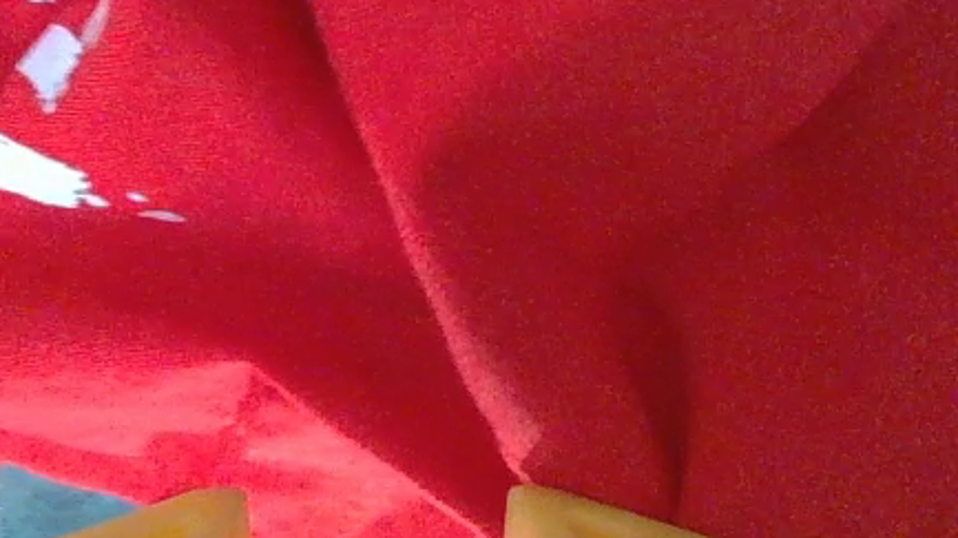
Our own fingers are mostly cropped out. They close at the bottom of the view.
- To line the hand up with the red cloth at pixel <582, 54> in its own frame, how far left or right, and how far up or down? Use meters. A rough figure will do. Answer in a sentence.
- Move 0.02 metres to the right and 0.05 metres up.
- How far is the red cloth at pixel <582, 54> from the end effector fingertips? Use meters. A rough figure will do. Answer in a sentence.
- That's about 0.05 metres.
